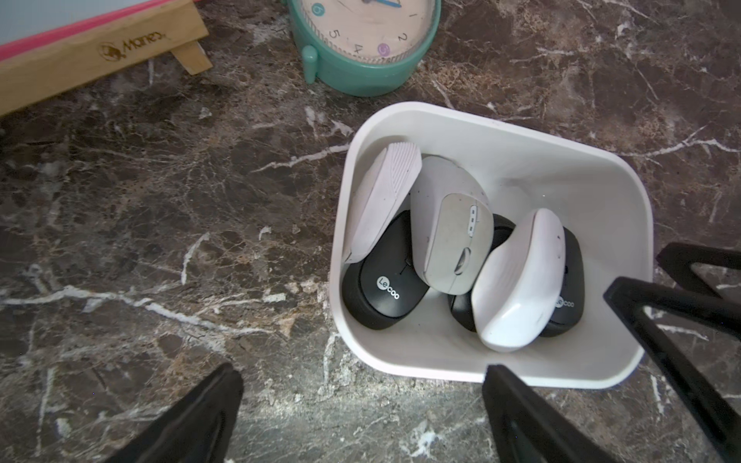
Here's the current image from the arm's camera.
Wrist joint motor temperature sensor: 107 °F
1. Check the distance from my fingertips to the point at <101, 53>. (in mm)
219 millimetres
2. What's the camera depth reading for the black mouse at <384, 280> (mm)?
193 millimetres
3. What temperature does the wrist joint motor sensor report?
107 °F
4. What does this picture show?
A white bin holding several black and light-coloured computer mice sits on a dark marbled surface, with a teal clock and part of a wood-edged object nearby.
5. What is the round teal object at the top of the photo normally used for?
It is a clock, used for telling the time.
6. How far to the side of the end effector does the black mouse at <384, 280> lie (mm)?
right: 17 millimetres
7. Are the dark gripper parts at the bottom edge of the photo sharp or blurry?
They are blurry and out of focus.
